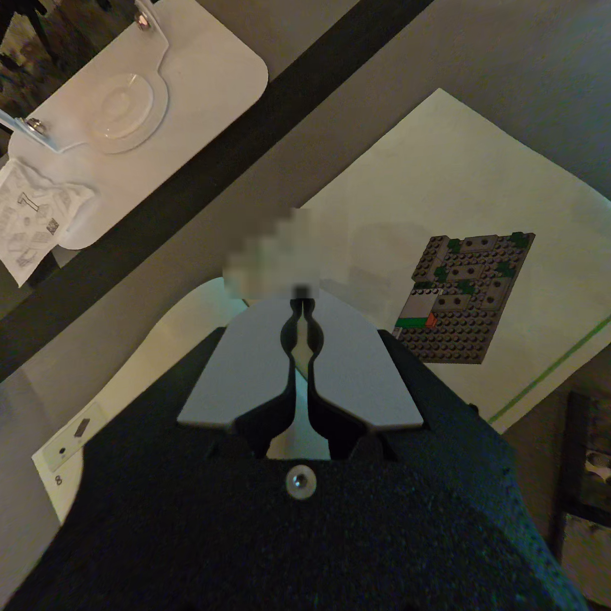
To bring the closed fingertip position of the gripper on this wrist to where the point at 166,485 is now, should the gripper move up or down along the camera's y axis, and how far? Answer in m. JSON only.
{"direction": "down", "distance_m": 0.043}

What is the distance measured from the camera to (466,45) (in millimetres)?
181

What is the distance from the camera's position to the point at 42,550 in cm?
17.3

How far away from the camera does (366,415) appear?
2.58 inches

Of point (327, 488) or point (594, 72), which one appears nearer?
point (327, 488)

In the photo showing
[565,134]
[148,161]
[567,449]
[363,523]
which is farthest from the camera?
[148,161]

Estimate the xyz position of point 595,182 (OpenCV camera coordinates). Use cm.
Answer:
(16.9, -7.2, 14.9)

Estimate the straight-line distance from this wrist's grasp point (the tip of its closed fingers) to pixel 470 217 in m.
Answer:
0.11

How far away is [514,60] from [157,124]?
26.8 cm

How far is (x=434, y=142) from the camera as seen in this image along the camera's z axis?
0.17 metres

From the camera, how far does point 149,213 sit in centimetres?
20.7

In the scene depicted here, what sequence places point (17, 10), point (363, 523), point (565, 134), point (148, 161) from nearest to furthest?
point (363, 523), point (565, 134), point (148, 161), point (17, 10)

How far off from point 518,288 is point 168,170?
0.26m

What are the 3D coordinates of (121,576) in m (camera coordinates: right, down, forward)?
(-0.027, 0.040, 0.038)

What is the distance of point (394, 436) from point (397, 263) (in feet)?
0.40

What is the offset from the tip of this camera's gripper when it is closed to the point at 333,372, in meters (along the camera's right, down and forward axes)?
(0.010, 0.029, -0.066)

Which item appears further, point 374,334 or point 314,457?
point 314,457

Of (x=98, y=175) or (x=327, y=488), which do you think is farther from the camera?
(x=98, y=175)

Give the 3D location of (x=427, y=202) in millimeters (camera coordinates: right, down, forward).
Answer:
(79, -66, 165)

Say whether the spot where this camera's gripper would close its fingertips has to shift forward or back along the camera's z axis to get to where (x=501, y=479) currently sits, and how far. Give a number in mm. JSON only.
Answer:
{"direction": "back", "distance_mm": 90}

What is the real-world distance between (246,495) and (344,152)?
203mm

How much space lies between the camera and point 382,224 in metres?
0.17

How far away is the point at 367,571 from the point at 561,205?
0.20 m

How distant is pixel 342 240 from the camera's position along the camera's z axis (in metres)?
0.17

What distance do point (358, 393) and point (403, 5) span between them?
11.43 inches

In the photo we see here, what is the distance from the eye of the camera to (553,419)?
0.14 metres

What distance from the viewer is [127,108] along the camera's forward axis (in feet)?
0.71
